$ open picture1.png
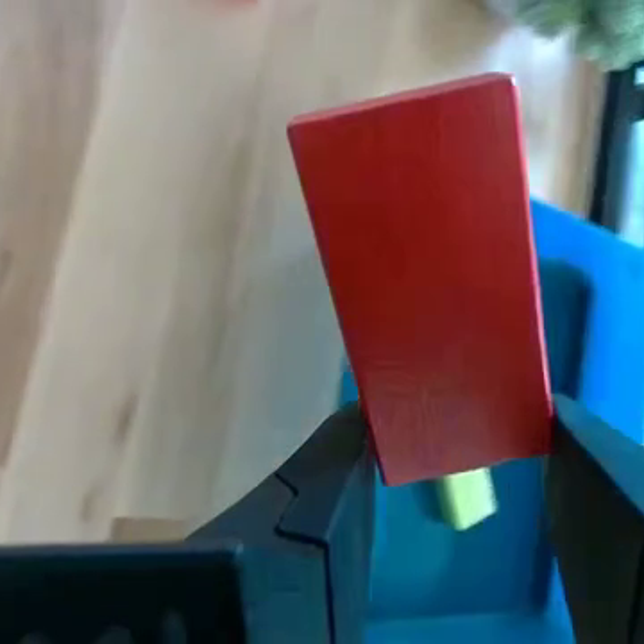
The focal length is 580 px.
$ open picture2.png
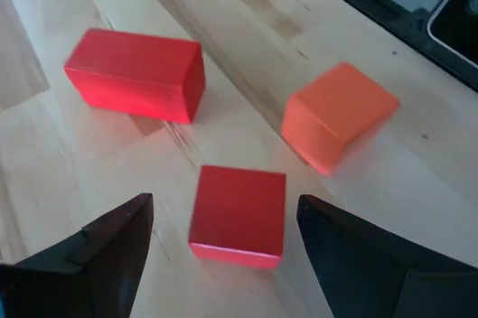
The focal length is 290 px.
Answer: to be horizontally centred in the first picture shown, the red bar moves left.
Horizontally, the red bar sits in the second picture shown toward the left.
